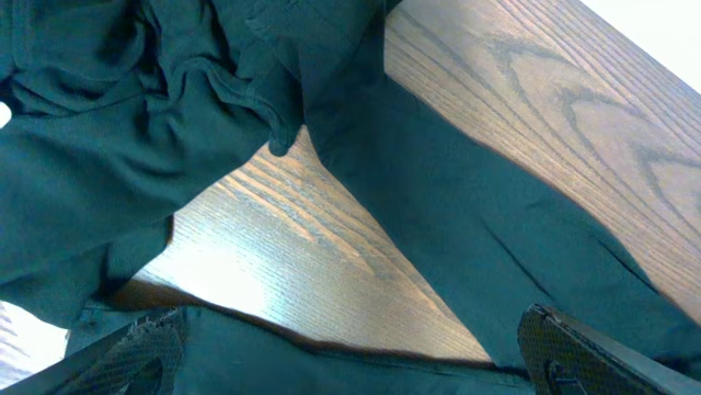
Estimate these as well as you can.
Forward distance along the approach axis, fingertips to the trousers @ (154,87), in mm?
200
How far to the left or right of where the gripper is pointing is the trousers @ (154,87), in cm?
14.7 to the left
